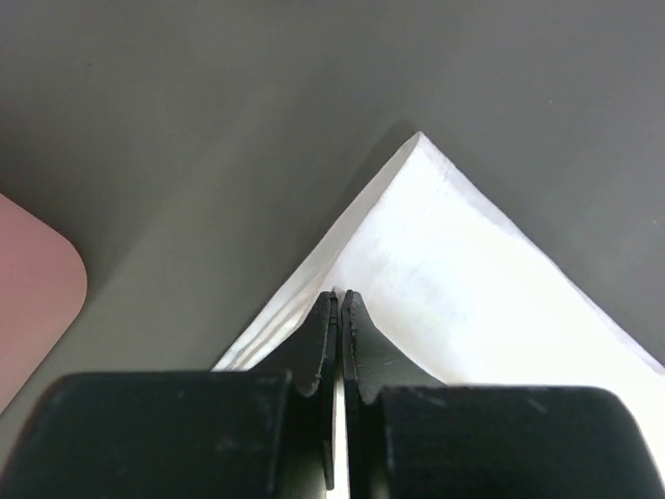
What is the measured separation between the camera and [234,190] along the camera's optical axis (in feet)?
0.573

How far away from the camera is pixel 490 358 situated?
197mm

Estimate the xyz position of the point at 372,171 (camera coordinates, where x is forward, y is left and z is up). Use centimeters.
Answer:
(18.1, -1.5, 3.5)

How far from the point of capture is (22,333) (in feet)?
0.542

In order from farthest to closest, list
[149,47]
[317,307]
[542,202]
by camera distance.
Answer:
[542,202] → [149,47] → [317,307]

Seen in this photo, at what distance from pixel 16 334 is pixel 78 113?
0.093m

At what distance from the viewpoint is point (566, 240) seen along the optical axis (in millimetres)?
199

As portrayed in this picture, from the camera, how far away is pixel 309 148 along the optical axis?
176 millimetres

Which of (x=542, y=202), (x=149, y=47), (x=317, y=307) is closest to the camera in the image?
(x=317, y=307)

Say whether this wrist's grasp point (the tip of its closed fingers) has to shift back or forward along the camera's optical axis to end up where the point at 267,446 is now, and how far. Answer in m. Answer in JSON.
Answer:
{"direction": "back", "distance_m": 0.116}

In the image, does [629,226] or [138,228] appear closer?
[138,228]

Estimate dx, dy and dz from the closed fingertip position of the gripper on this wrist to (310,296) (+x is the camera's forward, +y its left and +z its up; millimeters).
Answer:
(33, 13, -2)

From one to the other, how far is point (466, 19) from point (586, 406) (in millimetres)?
188

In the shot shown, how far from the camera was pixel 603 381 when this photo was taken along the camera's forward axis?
20.9 centimetres

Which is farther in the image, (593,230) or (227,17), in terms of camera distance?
(593,230)

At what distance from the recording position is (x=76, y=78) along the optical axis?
16.0cm

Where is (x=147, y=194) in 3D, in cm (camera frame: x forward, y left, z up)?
(17.0, 8.1, 2.3)

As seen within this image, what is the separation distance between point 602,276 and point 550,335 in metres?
0.041

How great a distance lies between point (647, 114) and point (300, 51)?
169mm

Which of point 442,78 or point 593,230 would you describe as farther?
point 593,230

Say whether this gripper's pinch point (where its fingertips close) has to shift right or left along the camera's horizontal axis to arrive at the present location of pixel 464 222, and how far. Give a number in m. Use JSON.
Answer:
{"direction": "right", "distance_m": 0.057}

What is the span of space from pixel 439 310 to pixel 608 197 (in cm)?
10.3

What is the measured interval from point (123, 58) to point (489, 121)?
0.520ft

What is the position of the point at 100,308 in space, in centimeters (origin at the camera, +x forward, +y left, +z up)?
(17.5, 10.3, -2.5)

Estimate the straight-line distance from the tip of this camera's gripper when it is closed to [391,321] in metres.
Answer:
0.046

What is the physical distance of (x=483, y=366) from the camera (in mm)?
197

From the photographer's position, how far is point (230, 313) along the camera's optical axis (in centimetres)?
18.2
